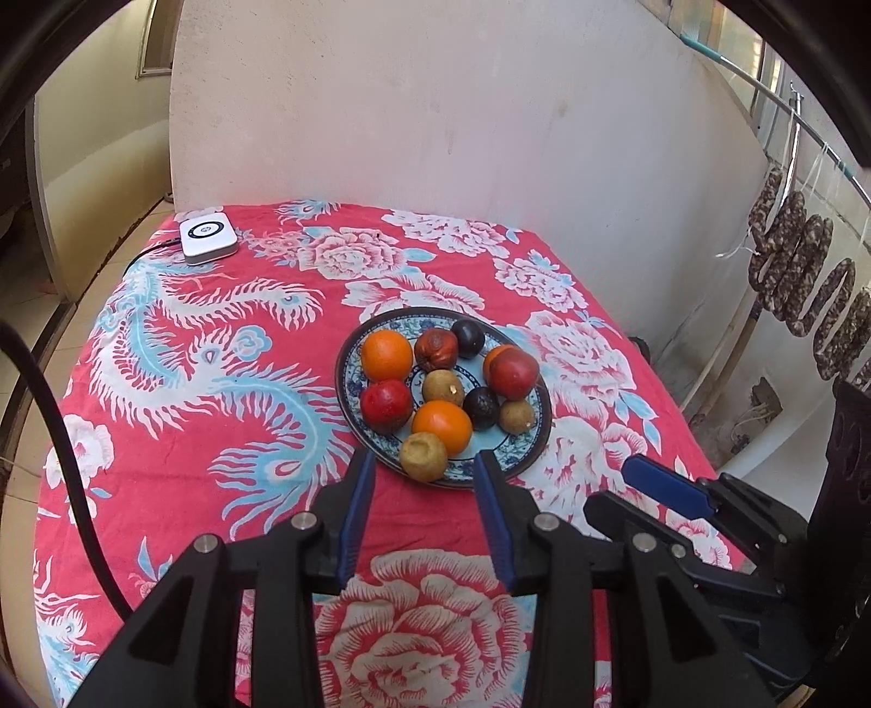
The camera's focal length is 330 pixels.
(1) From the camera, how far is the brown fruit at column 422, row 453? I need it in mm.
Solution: 157 mm
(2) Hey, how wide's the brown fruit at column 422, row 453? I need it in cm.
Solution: 2.3 cm
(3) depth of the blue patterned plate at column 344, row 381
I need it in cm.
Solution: 20.2 cm
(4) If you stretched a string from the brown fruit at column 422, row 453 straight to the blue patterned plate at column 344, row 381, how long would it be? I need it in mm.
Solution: 73 mm
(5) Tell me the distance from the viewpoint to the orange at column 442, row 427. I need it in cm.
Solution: 17.7 cm
